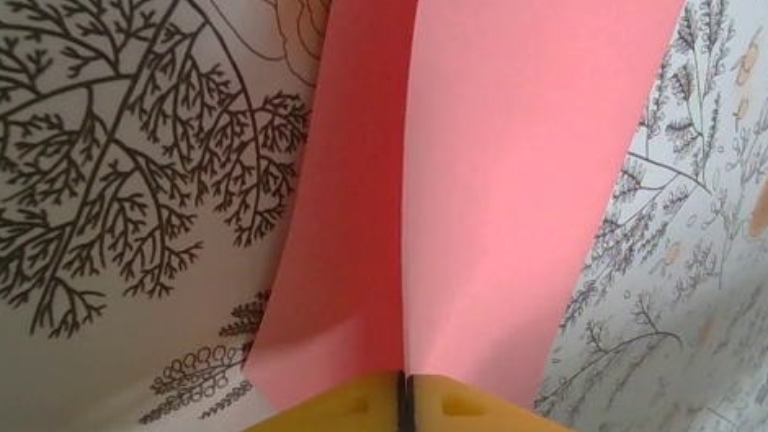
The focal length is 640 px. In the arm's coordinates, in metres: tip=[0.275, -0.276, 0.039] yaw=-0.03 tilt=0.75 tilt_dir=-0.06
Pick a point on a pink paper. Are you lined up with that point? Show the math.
Pink paper: at (518, 107)
Where the gripper would land if lowered vertically: (338, 352)
Offset right in the picture ≈ 0.045 m
Offset up in the picture ≈ 0.029 m
Picture right, in the arm's axes = (cos(yaw), sin(yaw)) = (cos(-0.03), sin(-0.03)) = (1.000, -0.030)
Picture up, in the arm's axes = (-sin(yaw), cos(yaw)) = (0.030, 1.000)
Move = offset right × picture right + offset up × picture up = 0.045 × (1.000, -0.030) + 0.029 × (0.030, 1.000) = (0.046, 0.028) m
New position = tip + move = (0.275, -0.276) + (0.046, 0.028) = (0.321, -0.248) m
Length of the move = √(0.046² + 0.028²) = 0.054 m
Lined up (within 0.02 m)? 0.054 ≥ 0.02, so no
